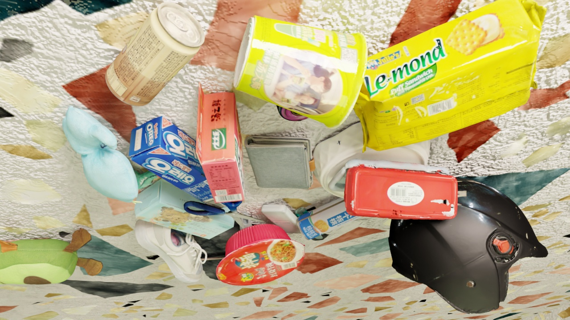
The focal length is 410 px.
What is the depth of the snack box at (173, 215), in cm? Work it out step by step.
Opposite edges: (137, 195), (234, 223)
True size: about 18.8 cm
Size in pixels = sqrt((234 - 137)^2 + (223 - 195)^2) = 101 px
Depth = focal length * true size / size in pixels = 410 * 18.8 / 101 = 76.3 cm
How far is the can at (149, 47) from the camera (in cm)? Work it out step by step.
Opposite edges: (191, 14), (114, 94)
True size: about 12.1 cm
Size in pixels = sqrt((191 - 114)^2 + (94 - 14)^2) = 111 px
Depth = focal length * true size / size in pixels = 410 * 12.1 / 111 = 44.7 cm
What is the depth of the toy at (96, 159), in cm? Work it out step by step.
Opposite edges: (76, 107), (122, 201)
True size: about 14.4 cm
Size in pixels = sqrt((122 - 76)^2 + (201 - 107)^2) = 105 px
Depth = focal length * true size / size in pixels = 410 * 14.4 / 105 = 56.2 cm
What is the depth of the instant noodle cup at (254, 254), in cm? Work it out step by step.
Opposite edges: (218, 263), (304, 254)
True size: about 18.6 cm
Size in pixels = sqrt((304 - 218)^2 + (263 - 254)^2) = 86 px
Depth = focal length * true size / size in pixels = 410 * 18.6 / 86 = 88.7 cm
